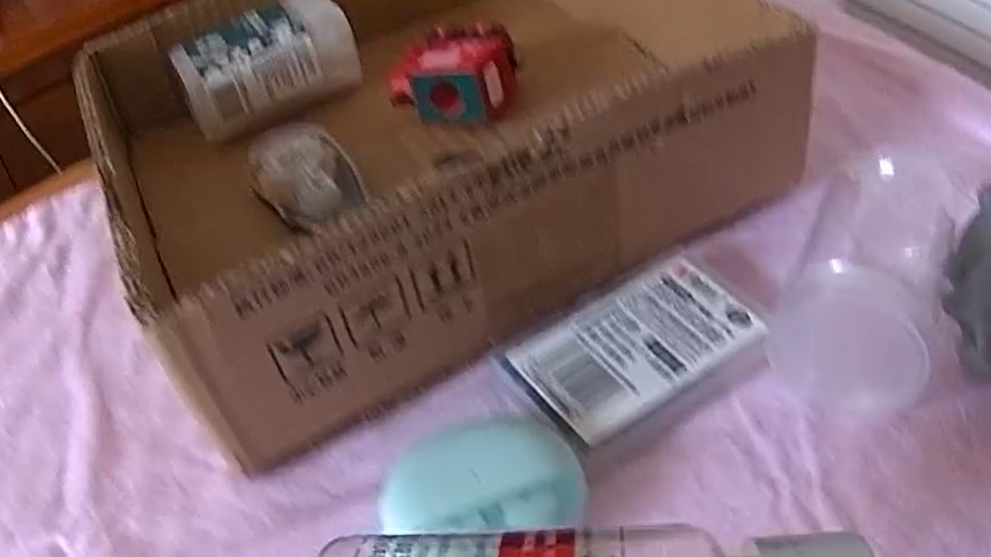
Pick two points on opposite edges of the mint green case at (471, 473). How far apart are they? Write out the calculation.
True span ≈ 5.7 cm
Endpoints: (385, 477), (583, 470)
Span in the image = √((583 - 385)² + (477 - 470)²) = 198 px
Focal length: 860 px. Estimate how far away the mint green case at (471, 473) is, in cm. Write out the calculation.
Distance from the camera = focal length × true span / span in the image = 860 × 5.7 / 198 = 24.8 cm
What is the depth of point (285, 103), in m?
0.372
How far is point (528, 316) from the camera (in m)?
0.297
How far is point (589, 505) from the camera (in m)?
0.256
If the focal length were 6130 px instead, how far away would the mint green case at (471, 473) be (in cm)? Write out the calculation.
Distance from the camera = focal length × true span / span in the image = 6130 × 5.7 / 198 = 176.5 cm
